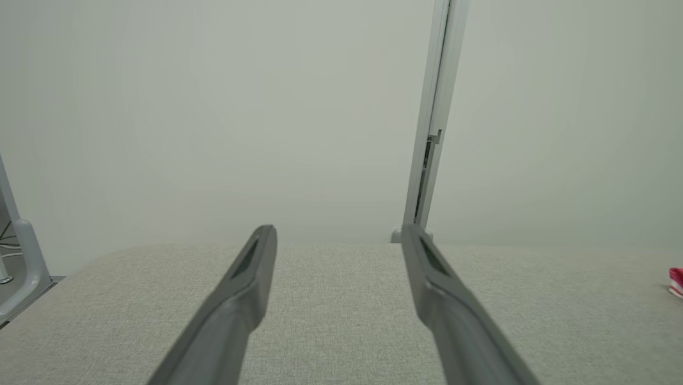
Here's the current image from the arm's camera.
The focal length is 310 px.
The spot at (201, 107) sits 28 in from the camera.
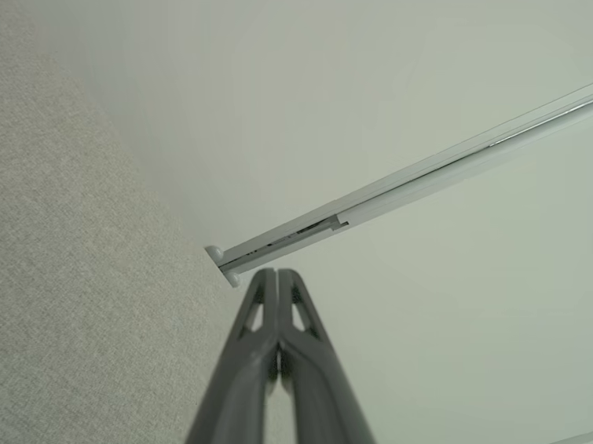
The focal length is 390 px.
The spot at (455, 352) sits 37 in from the camera.
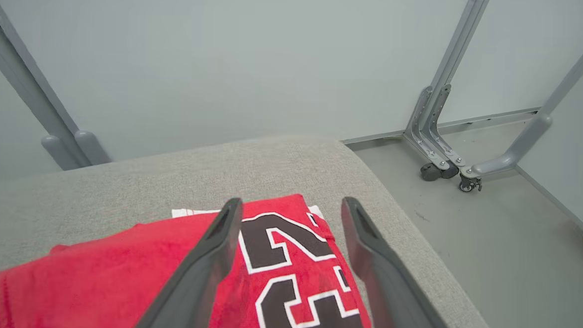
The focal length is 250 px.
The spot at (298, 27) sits 22 in from the camera.
